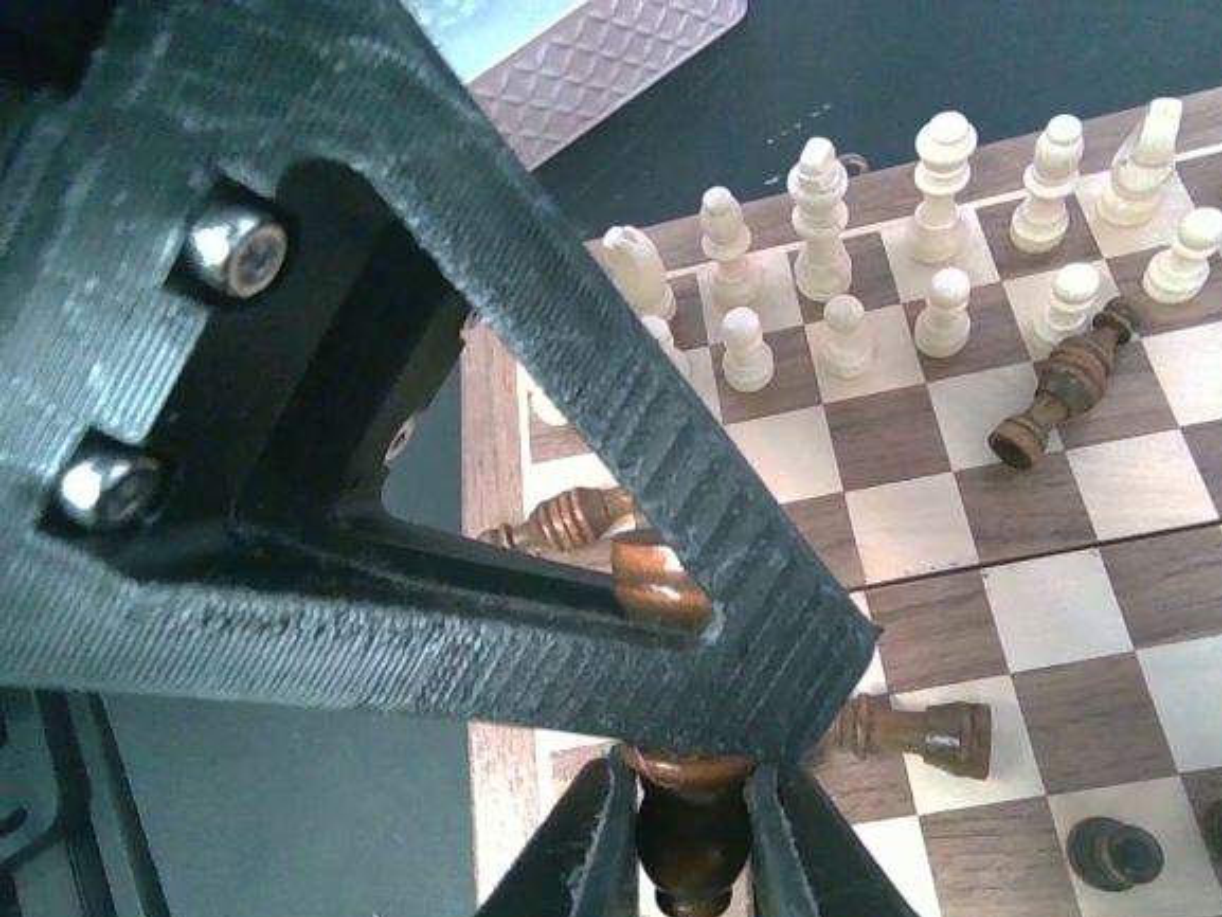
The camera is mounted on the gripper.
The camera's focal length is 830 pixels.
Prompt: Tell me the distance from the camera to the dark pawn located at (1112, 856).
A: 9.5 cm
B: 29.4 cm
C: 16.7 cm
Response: C

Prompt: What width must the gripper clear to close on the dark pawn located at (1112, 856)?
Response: 1.5 cm.

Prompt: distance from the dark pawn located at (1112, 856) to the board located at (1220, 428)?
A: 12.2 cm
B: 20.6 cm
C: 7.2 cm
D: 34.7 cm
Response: A

